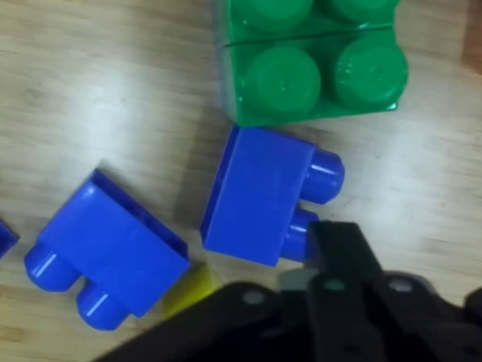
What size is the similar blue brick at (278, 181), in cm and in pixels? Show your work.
True size: about 6.0 cm
Opposite edges: (254, 261), (292, 138)
Size in pixels = sqrt((292 - 254)^2 + (261 - 138)^2) = 129 px
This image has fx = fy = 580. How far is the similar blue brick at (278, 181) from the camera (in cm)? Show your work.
Depth = focal length * true size / size in pixels = 580 * 6.0 / 129 = 27.0 cm
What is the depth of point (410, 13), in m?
0.292
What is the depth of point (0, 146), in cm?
28.3
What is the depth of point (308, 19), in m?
0.204
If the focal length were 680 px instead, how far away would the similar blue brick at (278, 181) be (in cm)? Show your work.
Depth = focal length * true size / size in pixels = 680 * 6.0 / 129 = 31.6 cm
